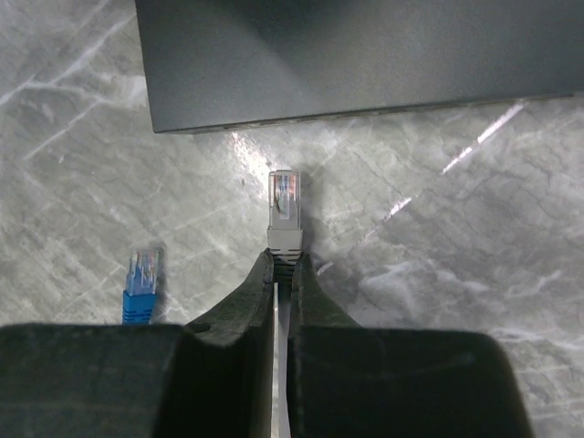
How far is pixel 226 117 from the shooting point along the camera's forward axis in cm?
12.0

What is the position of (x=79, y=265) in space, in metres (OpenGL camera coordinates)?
(-0.116, -0.025, -0.188)

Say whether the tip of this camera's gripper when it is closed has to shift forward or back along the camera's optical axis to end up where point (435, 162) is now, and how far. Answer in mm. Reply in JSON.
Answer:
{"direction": "back", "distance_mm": 20}

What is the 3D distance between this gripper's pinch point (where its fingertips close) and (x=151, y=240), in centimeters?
6.9

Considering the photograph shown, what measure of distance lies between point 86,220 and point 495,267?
188 millimetres

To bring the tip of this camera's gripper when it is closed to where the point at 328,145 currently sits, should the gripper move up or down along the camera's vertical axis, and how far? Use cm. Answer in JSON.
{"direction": "up", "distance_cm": 4.6}

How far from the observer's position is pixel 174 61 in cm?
12.2

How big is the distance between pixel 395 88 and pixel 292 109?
3.2cm

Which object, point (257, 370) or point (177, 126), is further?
point (177, 126)

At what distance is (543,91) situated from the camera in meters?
0.10

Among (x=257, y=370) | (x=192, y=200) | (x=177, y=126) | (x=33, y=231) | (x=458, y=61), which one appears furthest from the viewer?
(x=33, y=231)

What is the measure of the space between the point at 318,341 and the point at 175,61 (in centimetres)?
11.8

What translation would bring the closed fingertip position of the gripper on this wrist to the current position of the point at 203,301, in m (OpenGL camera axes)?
(-0.040, -0.022, -0.021)

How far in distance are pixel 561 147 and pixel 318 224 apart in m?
0.09

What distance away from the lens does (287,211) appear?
13.3 centimetres

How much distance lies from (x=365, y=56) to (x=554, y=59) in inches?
1.93

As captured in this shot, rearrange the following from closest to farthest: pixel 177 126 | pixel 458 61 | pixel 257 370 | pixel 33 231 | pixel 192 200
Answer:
1. pixel 257 370
2. pixel 458 61
3. pixel 177 126
4. pixel 192 200
5. pixel 33 231

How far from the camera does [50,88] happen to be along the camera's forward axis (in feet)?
0.56

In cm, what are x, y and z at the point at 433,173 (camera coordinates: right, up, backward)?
(4.9, 1.6, -13.0)

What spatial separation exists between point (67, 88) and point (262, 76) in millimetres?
112

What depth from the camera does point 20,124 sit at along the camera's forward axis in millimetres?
180

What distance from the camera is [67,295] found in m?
0.20

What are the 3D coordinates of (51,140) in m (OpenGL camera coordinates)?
(-0.123, 0.038, -0.177)

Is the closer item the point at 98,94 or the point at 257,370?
the point at 257,370

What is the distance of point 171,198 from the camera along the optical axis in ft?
0.54

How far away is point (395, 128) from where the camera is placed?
13.0 centimetres

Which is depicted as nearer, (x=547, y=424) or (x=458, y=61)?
(x=458, y=61)
